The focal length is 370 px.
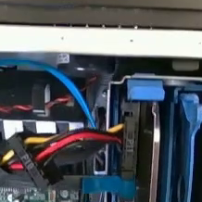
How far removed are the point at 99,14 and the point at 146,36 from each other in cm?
2.1

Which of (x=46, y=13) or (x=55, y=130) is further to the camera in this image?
(x=55, y=130)

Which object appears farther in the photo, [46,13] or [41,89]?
[41,89]

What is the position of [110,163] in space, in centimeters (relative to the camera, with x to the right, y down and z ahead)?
(0.5, 3.3, 19.1)

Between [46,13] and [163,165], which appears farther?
[163,165]

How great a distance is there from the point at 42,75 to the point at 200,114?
95mm

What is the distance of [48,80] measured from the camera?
0.220 m

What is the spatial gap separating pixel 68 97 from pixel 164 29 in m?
0.085

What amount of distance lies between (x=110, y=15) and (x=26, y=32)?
3.5cm

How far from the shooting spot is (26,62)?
0.189 m

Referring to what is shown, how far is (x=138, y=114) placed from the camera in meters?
0.173

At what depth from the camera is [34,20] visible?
6.08 inches

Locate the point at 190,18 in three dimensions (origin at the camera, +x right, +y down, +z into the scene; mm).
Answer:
(36, -33, 153)

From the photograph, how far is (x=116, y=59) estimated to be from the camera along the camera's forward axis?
0.175 m

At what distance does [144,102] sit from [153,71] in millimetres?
15

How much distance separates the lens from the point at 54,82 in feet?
0.723

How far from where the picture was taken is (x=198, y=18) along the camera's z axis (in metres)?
0.153

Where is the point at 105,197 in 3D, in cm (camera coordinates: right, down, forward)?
(0.3, 6.2, 22.9)

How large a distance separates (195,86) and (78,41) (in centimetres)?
6.6

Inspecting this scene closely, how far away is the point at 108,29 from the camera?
0.154 meters

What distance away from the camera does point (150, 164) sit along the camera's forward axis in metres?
0.175
